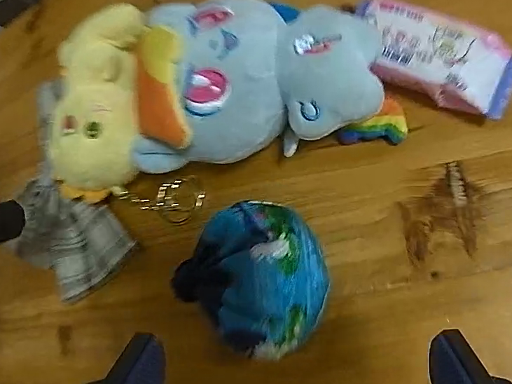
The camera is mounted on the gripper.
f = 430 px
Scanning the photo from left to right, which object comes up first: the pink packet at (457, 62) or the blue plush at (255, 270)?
The blue plush.
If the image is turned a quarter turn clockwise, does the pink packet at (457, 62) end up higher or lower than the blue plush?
Lower.
